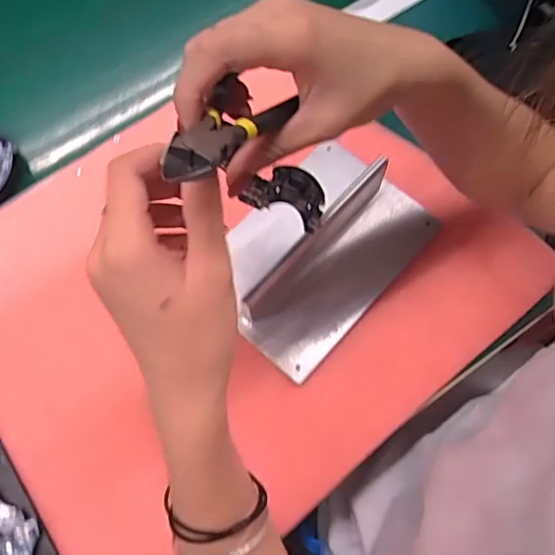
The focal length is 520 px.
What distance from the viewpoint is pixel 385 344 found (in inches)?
18.53

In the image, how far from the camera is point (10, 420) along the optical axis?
44.3 cm

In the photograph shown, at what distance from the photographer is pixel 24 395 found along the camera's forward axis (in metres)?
0.450

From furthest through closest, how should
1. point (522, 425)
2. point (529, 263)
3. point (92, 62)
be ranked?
point (92, 62), point (529, 263), point (522, 425)

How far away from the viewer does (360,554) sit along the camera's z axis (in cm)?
51.6

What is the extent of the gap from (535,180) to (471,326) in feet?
0.446

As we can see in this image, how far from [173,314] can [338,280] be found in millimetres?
245

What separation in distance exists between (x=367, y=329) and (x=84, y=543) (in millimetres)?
290

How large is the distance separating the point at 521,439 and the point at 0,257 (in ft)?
1.511

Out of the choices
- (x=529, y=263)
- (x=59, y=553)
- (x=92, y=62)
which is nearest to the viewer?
(x=59, y=553)

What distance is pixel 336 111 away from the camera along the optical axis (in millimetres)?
262

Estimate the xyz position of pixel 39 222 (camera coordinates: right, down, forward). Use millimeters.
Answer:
(-230, -53, 506)

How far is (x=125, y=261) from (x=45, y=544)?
11.68 inches

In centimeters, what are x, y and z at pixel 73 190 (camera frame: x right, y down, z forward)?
(-20.0, -8.5, 51.3)

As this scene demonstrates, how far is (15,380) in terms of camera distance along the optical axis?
0.454 meters

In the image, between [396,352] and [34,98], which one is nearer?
[396,352]

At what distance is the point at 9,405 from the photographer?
0.447m

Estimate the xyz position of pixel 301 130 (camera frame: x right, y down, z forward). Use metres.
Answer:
(0.012, -0.074, 0.263)

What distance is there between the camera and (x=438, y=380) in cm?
46.0

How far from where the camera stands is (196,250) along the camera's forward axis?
9.64 inches

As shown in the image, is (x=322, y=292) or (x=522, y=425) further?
(x=322, y=292)

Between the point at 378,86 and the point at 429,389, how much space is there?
0.940 feet

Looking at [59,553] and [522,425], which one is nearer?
[522,425]
